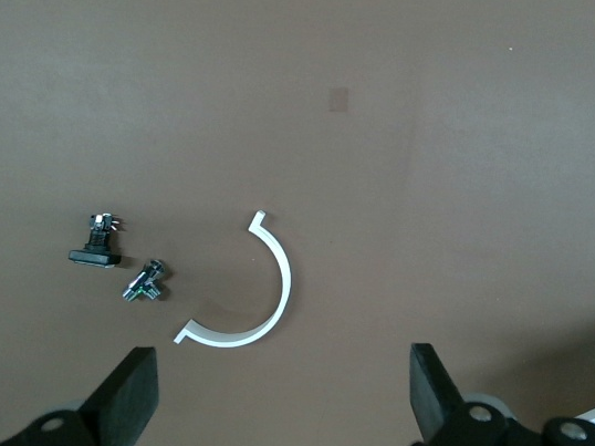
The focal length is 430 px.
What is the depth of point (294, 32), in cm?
51.6
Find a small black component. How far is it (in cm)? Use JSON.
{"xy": [96, 253], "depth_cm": 51.8}
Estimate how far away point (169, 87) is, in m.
0.526
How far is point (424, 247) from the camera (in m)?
0.527
